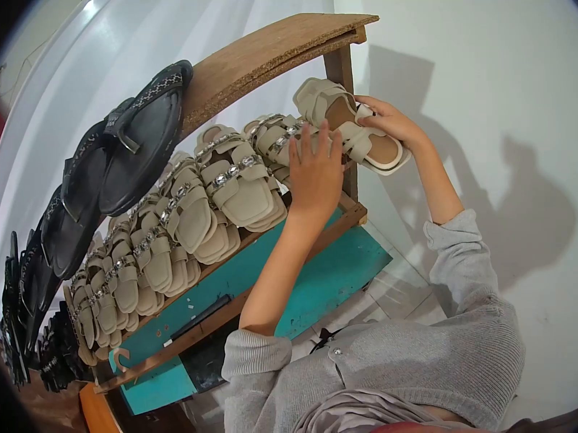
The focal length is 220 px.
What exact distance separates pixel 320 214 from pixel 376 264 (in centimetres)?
52.0

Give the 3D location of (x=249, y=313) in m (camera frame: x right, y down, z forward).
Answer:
(-0.062, 0.146, 0.312)

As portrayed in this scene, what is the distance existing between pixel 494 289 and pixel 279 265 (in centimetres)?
28.4

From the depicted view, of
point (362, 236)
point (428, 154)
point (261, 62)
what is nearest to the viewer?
point (261, 62)

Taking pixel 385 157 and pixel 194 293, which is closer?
pixel 385 157

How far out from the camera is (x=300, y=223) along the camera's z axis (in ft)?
0.957

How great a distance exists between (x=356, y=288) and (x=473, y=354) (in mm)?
579

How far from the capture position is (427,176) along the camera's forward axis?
30.7 cm

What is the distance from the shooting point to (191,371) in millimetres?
692

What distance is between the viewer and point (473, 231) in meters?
0.259

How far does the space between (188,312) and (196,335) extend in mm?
307

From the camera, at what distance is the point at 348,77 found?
0.348 m

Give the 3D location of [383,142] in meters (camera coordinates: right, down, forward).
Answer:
(0.152, -0.122, 0.325)

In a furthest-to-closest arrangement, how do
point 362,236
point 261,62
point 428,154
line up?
point 362,236
point 428,154
point 261,62

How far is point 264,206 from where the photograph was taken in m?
0.317

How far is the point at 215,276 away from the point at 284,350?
0.617 m

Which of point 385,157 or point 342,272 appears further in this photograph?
point 342,272

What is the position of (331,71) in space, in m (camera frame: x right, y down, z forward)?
(0.077, -0.281, 0.359)

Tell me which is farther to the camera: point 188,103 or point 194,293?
point 194,293

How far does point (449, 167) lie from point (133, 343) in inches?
60.81

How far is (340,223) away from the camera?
23.40 inches

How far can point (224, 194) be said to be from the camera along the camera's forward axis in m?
0.329

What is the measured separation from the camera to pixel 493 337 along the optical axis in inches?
4.75
